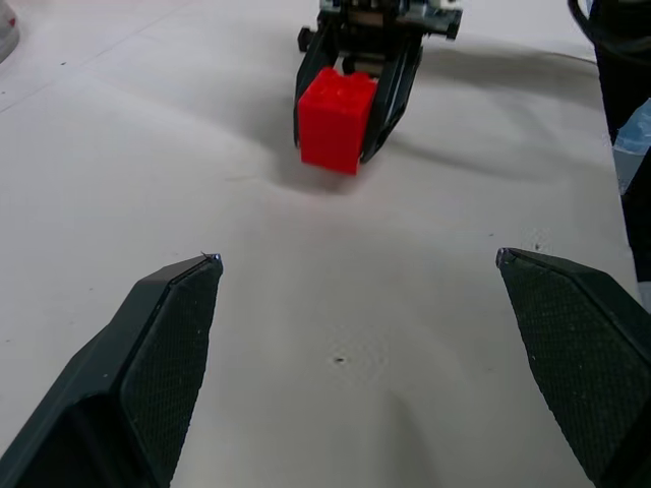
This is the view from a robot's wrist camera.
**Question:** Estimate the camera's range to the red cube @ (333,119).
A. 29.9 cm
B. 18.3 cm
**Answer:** B. 18.3 cm

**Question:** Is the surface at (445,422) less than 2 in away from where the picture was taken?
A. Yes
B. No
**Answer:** B. No

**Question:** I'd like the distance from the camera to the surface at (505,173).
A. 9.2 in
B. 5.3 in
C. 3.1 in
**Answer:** A. 9.2 in

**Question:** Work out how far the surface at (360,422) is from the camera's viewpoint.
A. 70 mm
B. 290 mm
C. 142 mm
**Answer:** C. 142 mm

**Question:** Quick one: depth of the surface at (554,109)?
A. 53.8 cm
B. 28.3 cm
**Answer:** B. 28.3 cm

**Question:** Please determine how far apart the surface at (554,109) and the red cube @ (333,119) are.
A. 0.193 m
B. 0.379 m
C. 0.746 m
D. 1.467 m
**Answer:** A. 0.193 m

